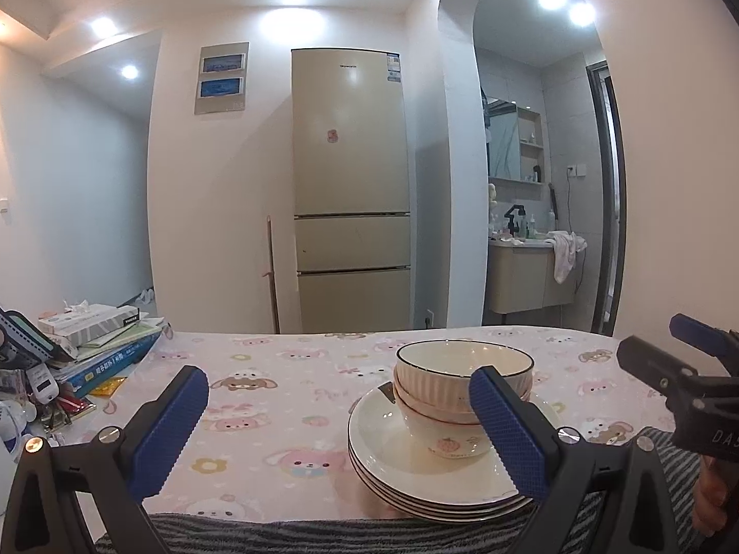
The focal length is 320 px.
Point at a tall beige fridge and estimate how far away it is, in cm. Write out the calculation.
Position in the image: (352, 225)
Edge pixels: (295, 191), (408, 188)
Size in the image = sqrt((408 - 295)^2 + (191 - 188)^2) = 113 px
True size: about 50.3 cm
Depth = focal length * true size / size in the image = 320 * 50.3 / 113 = 142.4 cm
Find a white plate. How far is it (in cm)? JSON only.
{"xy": [380, 440], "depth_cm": 27.1}
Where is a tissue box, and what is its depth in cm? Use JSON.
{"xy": [75, 327], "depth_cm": 39.2}
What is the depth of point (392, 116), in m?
1.296
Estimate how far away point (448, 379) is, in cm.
19.3
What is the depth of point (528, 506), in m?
0.159
